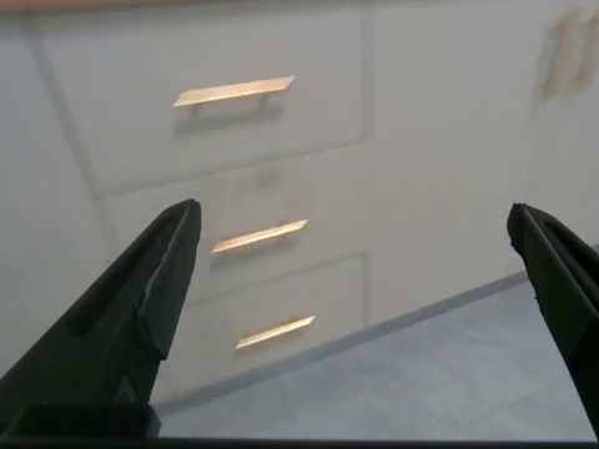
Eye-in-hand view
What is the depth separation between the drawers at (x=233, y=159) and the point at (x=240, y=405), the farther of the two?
24.3 cm

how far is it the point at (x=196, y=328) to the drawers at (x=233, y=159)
31.4 cm

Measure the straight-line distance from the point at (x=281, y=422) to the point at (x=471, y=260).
54.3 cm

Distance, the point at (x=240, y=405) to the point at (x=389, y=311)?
37.2 cm

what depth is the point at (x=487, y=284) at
101.1 cm

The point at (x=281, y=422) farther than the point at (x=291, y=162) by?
17.3 cm

